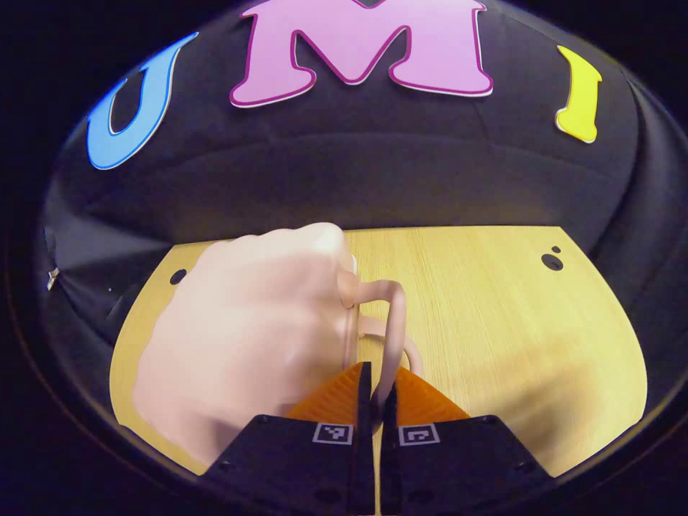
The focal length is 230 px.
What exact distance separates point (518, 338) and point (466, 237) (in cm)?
27.5

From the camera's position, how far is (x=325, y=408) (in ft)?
0.275

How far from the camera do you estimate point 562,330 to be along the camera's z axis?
23.8 centimetres

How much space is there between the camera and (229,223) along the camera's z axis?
455mm

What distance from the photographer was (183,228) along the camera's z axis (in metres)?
0.459

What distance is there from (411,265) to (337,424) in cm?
37.8

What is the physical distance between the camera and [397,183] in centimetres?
35.3

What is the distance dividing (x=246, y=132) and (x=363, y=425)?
1.225 ft

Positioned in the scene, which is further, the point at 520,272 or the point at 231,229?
the point at 231,229

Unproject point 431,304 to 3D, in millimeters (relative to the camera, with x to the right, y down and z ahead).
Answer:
(140, 86, 342)

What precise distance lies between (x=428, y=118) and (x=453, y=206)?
20.4cm

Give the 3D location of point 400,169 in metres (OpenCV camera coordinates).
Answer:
(0.084, -0.159, 0.328)

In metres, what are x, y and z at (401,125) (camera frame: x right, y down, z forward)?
(0.072, -0.210, 0.263)

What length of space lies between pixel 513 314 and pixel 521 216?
0.262m

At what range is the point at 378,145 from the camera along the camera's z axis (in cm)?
29.5

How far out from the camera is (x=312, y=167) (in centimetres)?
33.0

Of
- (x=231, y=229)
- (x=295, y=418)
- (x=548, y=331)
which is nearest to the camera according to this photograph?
(x=295, y=418)

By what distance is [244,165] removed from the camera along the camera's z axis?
31.7 cm

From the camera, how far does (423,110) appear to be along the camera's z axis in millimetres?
237

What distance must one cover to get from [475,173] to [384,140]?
0.169 metres

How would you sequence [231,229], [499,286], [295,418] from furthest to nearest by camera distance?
[231,229], [499,286], [295,418]

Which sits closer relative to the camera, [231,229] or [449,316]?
[449,316]

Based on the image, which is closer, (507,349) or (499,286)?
(507,349)
